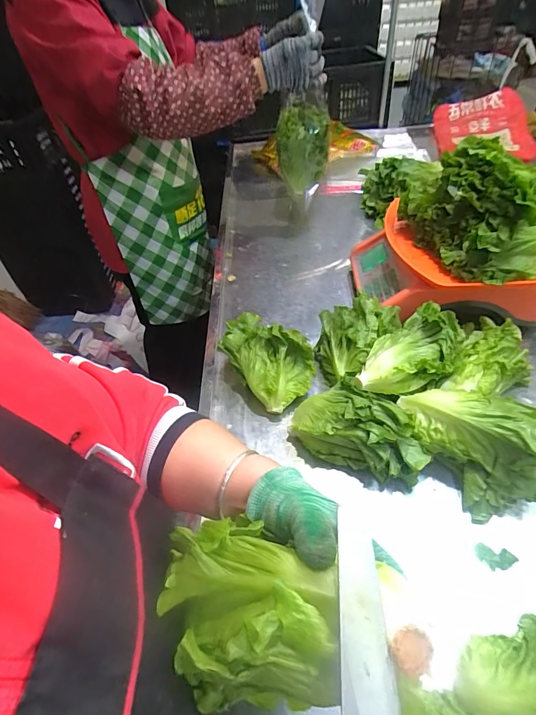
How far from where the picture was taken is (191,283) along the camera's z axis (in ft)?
3.743

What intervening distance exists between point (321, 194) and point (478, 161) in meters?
0.627

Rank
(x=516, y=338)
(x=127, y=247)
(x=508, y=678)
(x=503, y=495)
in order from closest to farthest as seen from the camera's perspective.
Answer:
(x=508, y=678) → (x=503, y=495) → (x=516, y=338) → (x=127, y=247)

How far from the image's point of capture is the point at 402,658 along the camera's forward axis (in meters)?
0.182

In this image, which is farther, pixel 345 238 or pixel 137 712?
pixel 345 238

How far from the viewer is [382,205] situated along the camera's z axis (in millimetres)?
985

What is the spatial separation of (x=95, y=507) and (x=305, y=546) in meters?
0.125

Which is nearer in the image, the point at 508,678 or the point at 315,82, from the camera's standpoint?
the point at 508,678

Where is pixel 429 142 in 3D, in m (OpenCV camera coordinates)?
(0.622, -0.831, 1.498)

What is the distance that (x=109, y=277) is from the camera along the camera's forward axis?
81.16 inches

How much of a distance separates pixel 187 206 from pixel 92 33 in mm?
406

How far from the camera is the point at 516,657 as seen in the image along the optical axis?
0.352 meters

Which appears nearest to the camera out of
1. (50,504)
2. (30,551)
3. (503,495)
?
(30,551)

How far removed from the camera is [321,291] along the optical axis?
80.5 cm

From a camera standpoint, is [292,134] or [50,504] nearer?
[50,504]

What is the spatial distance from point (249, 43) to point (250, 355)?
85.9cm

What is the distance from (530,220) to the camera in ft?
1.707

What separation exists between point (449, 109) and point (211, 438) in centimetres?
162.1

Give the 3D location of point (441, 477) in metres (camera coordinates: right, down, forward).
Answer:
(0.221, 0.153, 0.493)

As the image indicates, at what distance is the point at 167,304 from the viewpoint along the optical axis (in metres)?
1.124

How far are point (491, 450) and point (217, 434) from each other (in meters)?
0.322

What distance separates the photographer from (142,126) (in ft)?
2.489

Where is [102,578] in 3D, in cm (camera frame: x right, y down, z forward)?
(-8.8, 11.8, 20.8)
